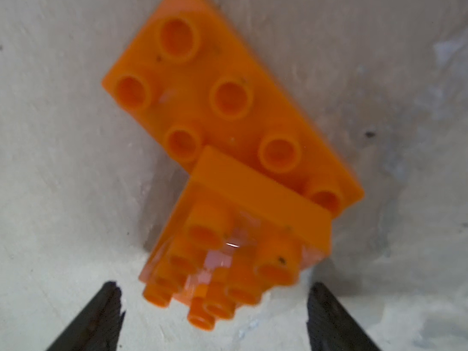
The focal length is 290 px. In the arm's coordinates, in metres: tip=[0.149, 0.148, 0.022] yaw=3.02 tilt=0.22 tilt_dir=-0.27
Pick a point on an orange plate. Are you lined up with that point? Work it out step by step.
Orange plate: pixel (243, 233)
Going straight down, the gripper lands at: (211, 302)
Offset right in the image ≈ 0.010 m
Offset up in the image ≈ 0.042 m
Image right, in the arm's axes = (cos(yaw), sin(yaw)) = (cos(3.02), sin(3.02)) = (-0.993, 0.121)
Image up, in the arm's axes = (-sin(yaw), cos(yaw)) = (-0.121, -0.993)
Move = offset right × image right + offset up × image up = 0.010 × (-0.993, 0.121) + 0.042 × (-0.121, -0.993) = (-0.015, -0.040) m
Goal = tip + move = (0.149, 0.148) + (-0.015, -0.040) = (0.134, 0.108) m
Distance to move = √((-0.015)² + (-0.040)²) = 0.043 m
Lined up (within 0.02 m)? 0.043 ≥ 0.02, so no
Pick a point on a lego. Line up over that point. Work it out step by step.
Lego: pixel (189, 81)
Going straight down, the gripper lands at: (211, 302)
Offset right in the image ≈ -0.004 m
Offset up in the image ≈ 0.068 m
Image right, in the arm's axes = (cos(yaw), sin(yaw)) = (cos(3.02), sin(3.02)) = (-0.993, 0.121)
Image up, in the arm's axes = (-sin(yaw), cos(yaw)) = (-0.121, -0.993)
Move = offset right × image right + offset up × image up = -0.004 × (-0.993, 0.121) + 0.068 × (-0.121, -0.993) = (-0.004, -0.068) m
Goal = tip + move = (0.149, 0.148) + (-0.004, -0.068) = (0.145, 0.080) m
Distance to move = √((-0.004)² + (-0.068)²) = 0.068 m
Lined up to begin with (within 0.02 m)? 0.068 ≥ 0.02, so no
